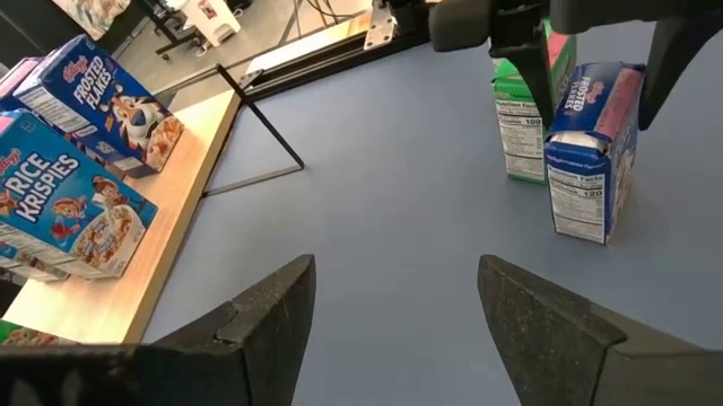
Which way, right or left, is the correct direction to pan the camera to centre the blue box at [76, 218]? left
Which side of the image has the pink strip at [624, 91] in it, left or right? right
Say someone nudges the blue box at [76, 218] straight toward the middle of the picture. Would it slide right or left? right
